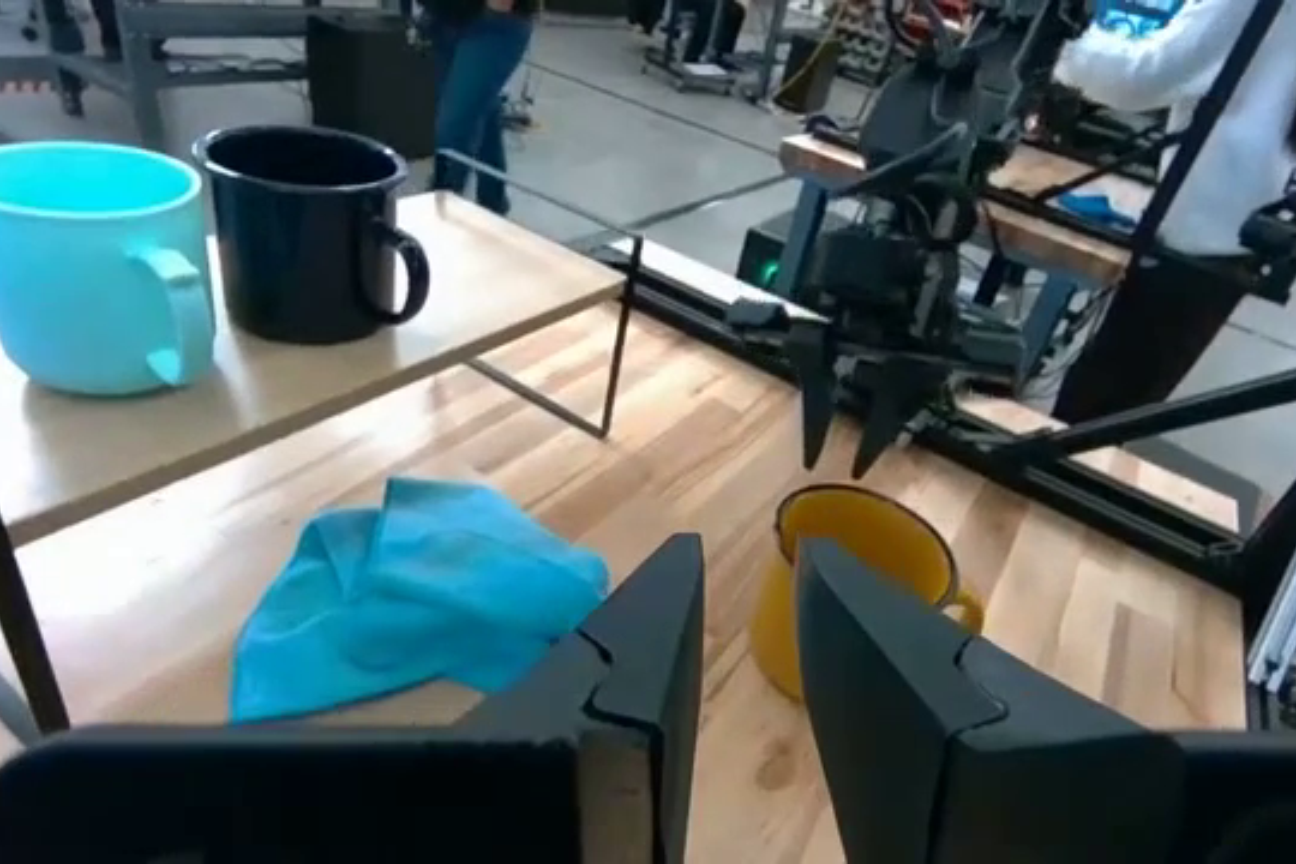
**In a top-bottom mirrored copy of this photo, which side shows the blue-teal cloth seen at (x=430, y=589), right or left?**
left

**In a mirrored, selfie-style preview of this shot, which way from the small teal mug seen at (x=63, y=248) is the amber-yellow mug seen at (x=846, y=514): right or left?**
left

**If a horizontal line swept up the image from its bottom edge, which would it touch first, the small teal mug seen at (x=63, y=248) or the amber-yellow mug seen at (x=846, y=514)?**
the amber-yellow mug

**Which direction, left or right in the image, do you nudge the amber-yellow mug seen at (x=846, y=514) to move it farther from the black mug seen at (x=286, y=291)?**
right

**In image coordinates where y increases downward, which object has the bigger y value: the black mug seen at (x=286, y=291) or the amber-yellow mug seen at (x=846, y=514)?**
the amber-yellow mug

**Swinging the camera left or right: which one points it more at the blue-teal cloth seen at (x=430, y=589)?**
left

